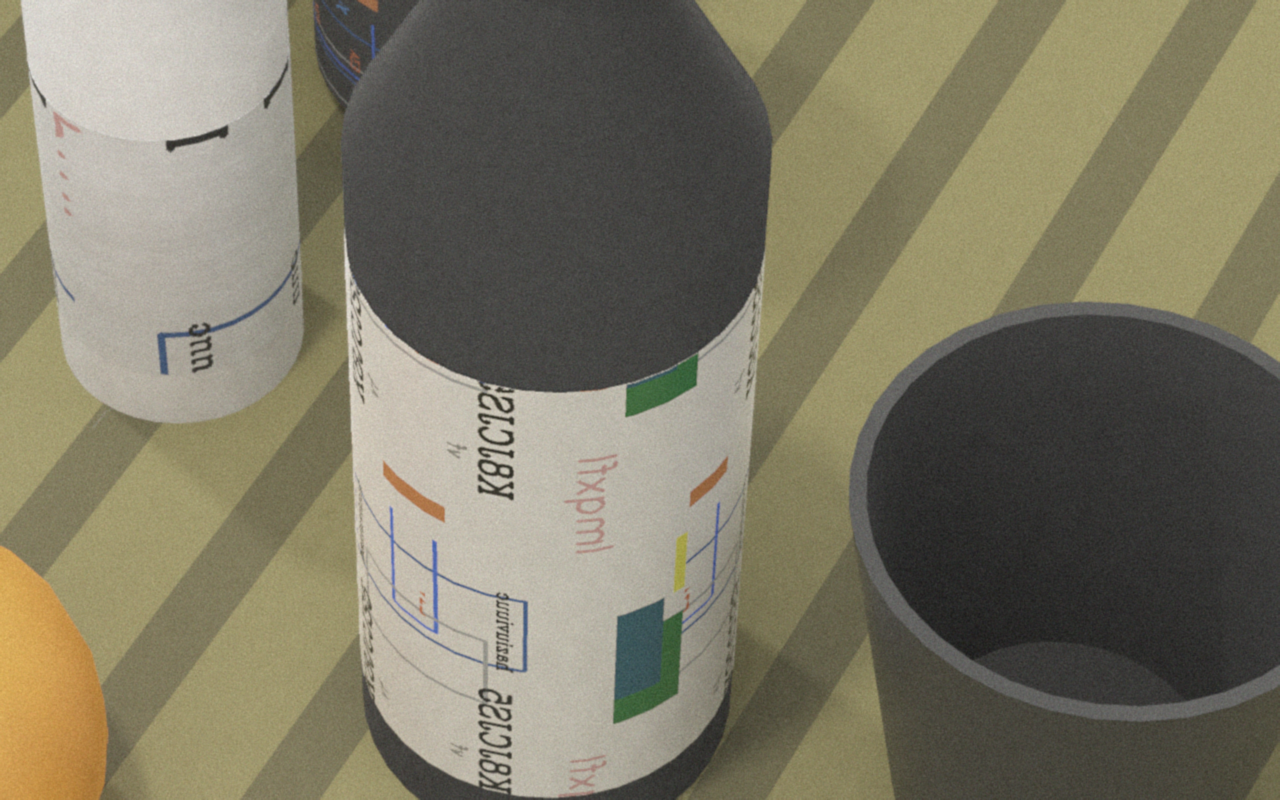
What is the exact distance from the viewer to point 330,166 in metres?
0.884

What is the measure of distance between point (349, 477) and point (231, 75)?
0.098 metres

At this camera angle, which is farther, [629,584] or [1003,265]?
[1003,265]

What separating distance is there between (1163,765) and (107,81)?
0.731ft

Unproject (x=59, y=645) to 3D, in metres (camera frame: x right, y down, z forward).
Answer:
(-0.099, 0.042, 0.734)

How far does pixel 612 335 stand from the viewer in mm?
672

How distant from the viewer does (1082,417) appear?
771 millimetres

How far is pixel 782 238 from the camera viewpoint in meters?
0.875

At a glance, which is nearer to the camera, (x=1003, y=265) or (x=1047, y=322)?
(x=1047, y=322)

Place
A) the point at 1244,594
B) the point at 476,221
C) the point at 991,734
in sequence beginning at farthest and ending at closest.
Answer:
the point at 1244,594
the point at 991,734
the point at 476,221

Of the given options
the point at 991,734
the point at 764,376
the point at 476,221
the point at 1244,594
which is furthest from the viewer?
the point at 764,376

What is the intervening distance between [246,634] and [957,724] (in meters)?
0.155

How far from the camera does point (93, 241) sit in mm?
804

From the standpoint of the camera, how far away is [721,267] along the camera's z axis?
2.216ft

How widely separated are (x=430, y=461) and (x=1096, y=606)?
0.513 ft

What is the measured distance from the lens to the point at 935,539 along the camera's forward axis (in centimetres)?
77.5

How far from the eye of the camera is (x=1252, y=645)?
77.5 cm

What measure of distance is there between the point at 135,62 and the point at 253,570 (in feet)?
0.357

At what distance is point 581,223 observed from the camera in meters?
0.658

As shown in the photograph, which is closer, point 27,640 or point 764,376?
point 27,640

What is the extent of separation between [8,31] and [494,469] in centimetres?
25.1

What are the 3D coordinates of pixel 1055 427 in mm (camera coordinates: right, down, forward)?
(75, 5, 772)

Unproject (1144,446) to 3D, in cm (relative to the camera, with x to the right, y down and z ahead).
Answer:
(9.1, 0.8, 77.3)
